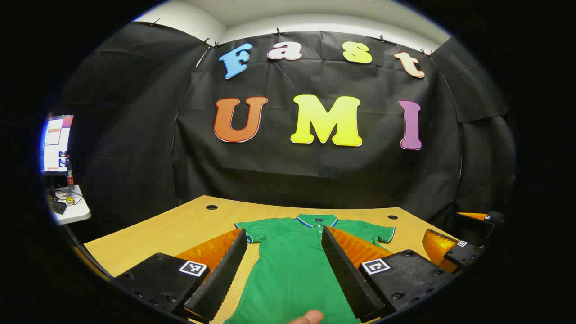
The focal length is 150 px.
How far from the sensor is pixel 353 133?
0.626 meters

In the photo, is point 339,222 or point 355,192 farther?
point 355,192

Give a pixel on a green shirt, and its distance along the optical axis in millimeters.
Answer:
[293, 270], 245 millimeters

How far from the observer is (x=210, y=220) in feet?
1.466

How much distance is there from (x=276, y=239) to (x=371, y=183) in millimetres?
532

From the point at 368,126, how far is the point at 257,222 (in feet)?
2.248

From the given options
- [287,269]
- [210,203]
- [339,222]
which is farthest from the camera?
[210,203]

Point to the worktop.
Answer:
(180, 230)

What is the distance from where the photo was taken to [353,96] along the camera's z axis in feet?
2.007

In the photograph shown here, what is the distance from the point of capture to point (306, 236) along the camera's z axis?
40.8cm

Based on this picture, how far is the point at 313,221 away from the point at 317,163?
0.971 ft

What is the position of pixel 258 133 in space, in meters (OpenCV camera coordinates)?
(-0.144, -0.174, 0.689)

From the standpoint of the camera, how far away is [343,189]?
650 mm

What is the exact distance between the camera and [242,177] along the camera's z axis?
0.698 m

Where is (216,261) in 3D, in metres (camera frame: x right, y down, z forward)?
(-0.048, 0.075, 0.068)

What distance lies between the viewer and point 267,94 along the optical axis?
2.233 ft

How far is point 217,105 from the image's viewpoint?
691 millimetres

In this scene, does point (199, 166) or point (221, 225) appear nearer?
point (221, 225)

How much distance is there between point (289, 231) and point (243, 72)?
3.143ft
